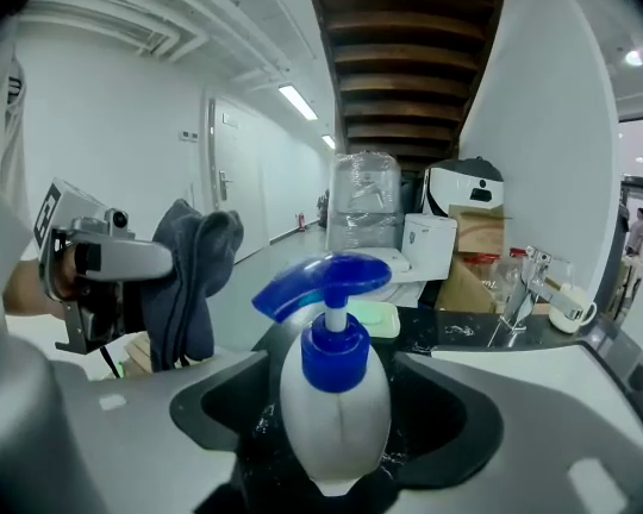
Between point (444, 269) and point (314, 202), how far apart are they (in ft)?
13.59

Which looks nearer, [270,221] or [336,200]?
[336,200]

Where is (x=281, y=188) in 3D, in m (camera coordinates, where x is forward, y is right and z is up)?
(3.081, -0.709, 1.216)

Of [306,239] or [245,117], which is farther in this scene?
[306,239]

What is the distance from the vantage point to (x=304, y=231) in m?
3.92

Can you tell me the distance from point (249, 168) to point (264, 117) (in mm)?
949

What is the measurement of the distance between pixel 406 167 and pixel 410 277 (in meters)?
1.79

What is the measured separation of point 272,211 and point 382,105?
2.15 meters

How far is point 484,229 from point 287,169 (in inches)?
126.76

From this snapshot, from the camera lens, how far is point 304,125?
11.441 ft

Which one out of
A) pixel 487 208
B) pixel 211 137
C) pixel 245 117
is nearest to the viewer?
pixel 487 208

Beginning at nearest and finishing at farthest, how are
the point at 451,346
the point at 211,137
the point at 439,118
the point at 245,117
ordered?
the point at 451,346, the point at 439,118, the point at 211,137, the point at 245,117

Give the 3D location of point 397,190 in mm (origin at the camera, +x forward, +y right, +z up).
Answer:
(1170, 525, 468)

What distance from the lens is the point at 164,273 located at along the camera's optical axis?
0.09 m

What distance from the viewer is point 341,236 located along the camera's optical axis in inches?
52.22

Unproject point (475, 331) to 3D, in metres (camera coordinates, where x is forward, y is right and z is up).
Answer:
(0.265, 0.299, -0.142)

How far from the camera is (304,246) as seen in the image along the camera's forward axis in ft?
9.57

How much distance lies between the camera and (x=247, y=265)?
2.19m

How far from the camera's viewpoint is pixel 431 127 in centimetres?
148.2

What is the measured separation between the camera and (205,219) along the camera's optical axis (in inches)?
3.67

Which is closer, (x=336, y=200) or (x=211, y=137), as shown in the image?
(x=336, y=200)

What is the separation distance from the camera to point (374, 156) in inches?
43.46

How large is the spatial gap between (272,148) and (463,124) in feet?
8.55
